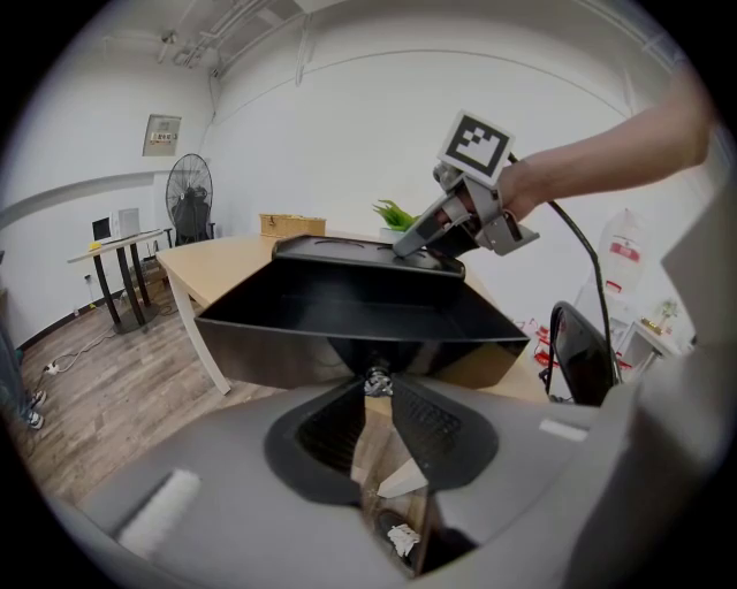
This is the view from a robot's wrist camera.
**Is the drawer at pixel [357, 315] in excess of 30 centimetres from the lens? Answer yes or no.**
no

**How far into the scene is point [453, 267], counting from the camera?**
~21.6 centimetres

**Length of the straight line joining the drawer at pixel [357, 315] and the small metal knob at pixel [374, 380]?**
~10.1 centimetres

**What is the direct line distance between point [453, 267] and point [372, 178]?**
~99.7 centimetres

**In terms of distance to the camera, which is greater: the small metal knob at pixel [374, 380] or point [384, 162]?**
point [384, 162]

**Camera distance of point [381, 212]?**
~35.4 centimetres

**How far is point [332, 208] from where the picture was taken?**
~111.5 centimetres

